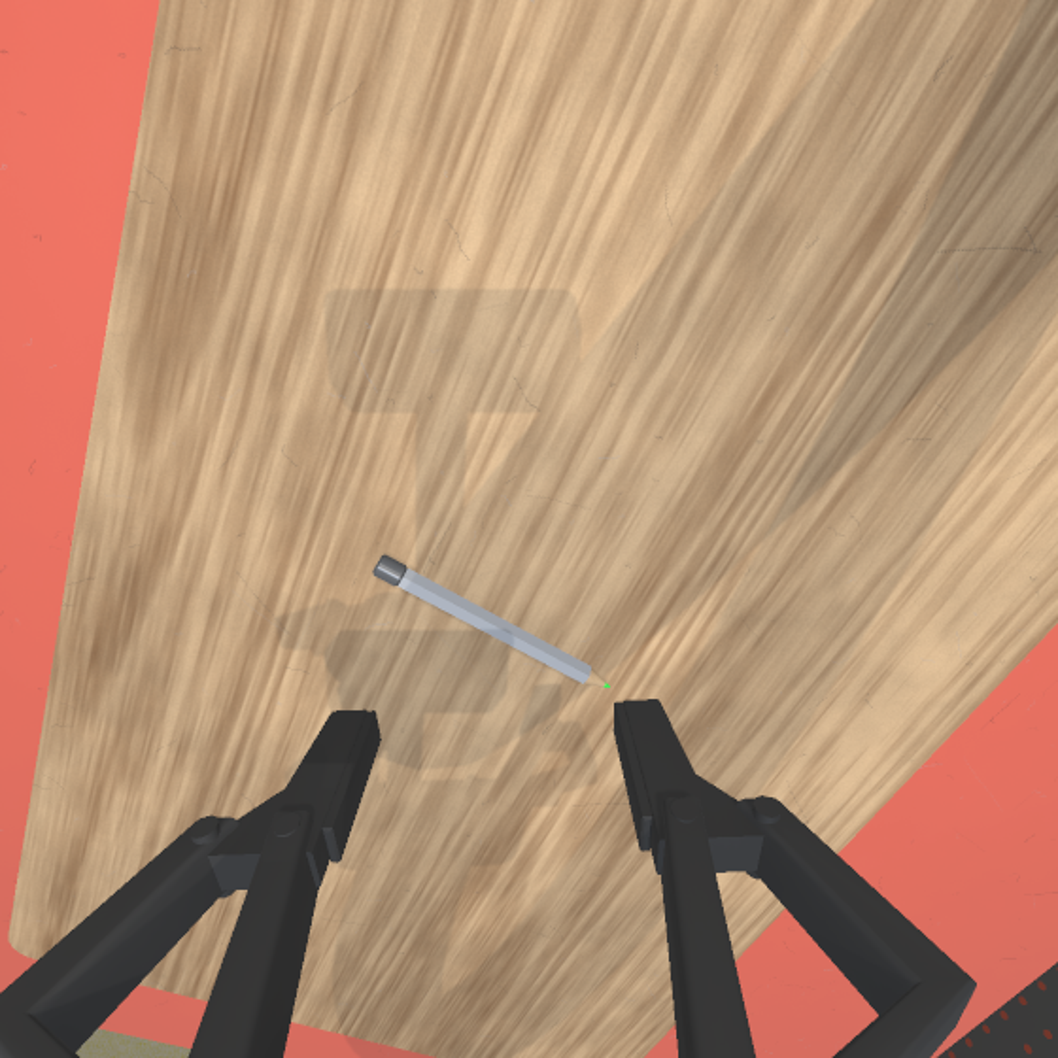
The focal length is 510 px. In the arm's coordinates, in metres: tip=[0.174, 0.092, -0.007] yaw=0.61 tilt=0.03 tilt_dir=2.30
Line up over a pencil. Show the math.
Pencil: at (484, 620)
Spot straight below the gripper: (507, 571)
Offset right in the picture ≈ -0.009 m
Offset up in the picture ≈ -0.017 m
Picture right, in the arm's axes = (cos(yaw), sin(yaw)) = (cos(0.61), sin(0.61)) = (0.820, 0.573)
Picture up, in the arm's axes = (-sin(yaw), cos(yaw)) = (-0.573, 0.820)
Move = offset right × picture right + offset up × picture up = -0.009 × (0.820, 0.573) + (-0.017) × (-0.573, 0.820) = (0.002, -0.019) m
New position = tip + move = (0.174, 0.092) + (0.002, -0.019) = (0.176, 0.073) m
Distance to move = √(0.002² + (-0.019)²) = 0.019 m
Lined up already (within 0.02 m)? 0.019 < 0.02, so yes
